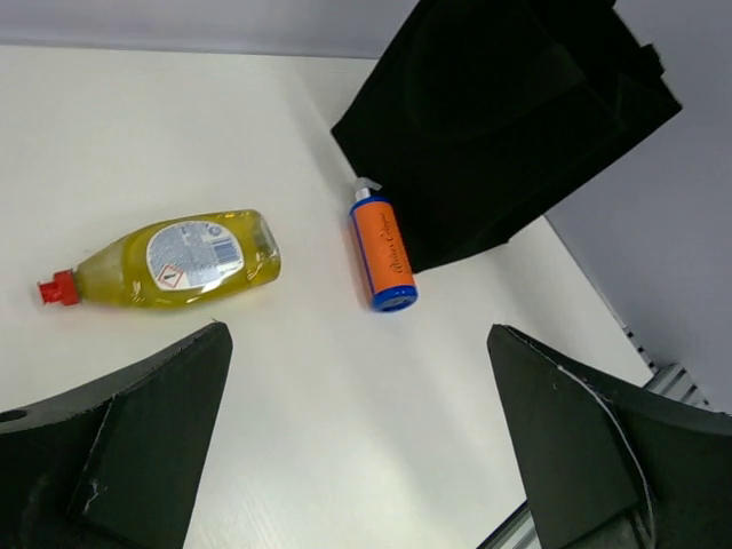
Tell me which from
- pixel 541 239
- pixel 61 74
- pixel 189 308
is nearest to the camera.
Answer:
pixel 189 308

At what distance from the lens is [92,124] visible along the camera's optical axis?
487 mm

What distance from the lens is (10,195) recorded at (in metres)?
0.414

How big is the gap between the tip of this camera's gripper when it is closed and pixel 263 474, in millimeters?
306

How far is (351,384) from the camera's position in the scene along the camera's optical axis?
0.477 meters

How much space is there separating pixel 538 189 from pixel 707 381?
0.550 metres

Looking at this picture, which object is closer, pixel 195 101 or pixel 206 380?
pixel 206 380

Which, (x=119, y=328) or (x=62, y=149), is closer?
(x=119, y=328)

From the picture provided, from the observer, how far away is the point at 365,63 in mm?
785

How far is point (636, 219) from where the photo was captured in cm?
76.1

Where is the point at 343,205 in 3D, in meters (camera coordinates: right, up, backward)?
(-0.032, 0.098, -0.597)

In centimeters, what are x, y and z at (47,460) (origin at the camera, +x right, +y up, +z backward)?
(-4.6, -2.6, -6.3)

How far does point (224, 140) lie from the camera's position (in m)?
0.559

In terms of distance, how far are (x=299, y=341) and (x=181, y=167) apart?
0.244 m

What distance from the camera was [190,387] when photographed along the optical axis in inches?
4.49

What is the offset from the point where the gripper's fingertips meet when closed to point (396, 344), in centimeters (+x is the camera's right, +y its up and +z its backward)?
(3.6, -5.9, -37.8)

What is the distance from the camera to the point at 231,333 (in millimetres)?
446

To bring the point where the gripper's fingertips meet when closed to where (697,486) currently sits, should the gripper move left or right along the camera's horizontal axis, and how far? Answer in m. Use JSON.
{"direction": "right", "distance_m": 0.046}

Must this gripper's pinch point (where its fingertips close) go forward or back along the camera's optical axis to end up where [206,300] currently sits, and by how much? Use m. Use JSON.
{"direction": "forward", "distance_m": 0.277}

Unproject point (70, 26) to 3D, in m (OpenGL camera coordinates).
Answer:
(-0.353, 0.299, -0.524)

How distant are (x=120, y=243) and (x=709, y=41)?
0.806 m

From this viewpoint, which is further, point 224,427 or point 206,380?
point 224,427

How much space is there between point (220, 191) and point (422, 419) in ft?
1.144

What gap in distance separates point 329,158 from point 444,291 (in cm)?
24.4

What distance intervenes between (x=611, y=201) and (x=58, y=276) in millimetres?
815

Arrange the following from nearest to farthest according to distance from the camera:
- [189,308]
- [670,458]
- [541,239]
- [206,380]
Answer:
[670,458] < [206,380] < [189,308] < [541,239]

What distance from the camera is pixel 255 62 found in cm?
65.6
